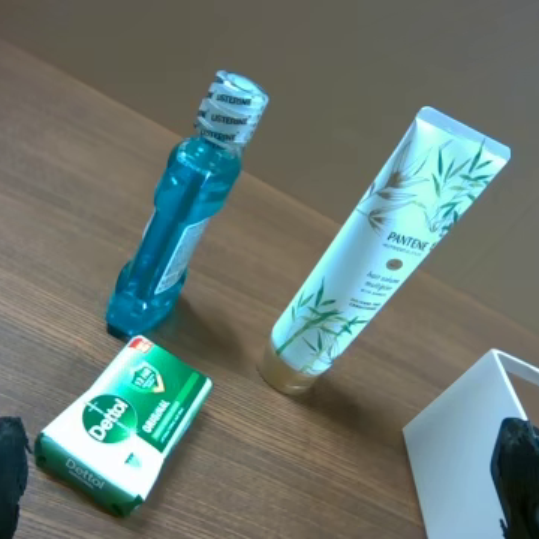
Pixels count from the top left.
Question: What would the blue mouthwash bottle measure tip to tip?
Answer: 17.6 centimetres.

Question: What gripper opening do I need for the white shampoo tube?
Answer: 5.0 centimetres.

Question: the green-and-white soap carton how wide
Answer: 5.2 centimetres.

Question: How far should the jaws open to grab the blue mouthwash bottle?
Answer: 3.3 centimetres.

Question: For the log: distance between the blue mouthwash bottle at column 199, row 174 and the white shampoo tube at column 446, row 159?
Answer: 13.4 centimetres.

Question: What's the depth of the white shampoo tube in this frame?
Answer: 26.4 centimetres.

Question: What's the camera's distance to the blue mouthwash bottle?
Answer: 25.8 centimetres.

